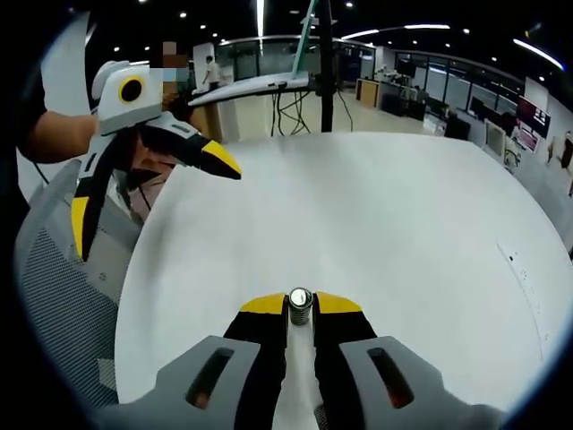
<question>In this image, which is closer: the spot at pixel column 259, row 167 or the spot at pixel column 235, row 275?</question>
<answer>spot at pixel column 235, row 275</answer>
<question>Taking depth into account, what's the distance between the spot at pixel column 230, row 245 and the spot at pixel column 235, row 275, in cm? Just the number.</question>
<answer>4.1</answer>
<question>The spot at pixel column 230, row 245 or the spot at pixel column 428, row 90: which one is nearer the camera?</question>
<answer>spot at pixel column 230, row 245</answer>
<question>dist the spot at pixel column 299, row 327 to the spot at pixel column 298, row 63, in cm? Just the number.</question>
<answer>39.7</answer>
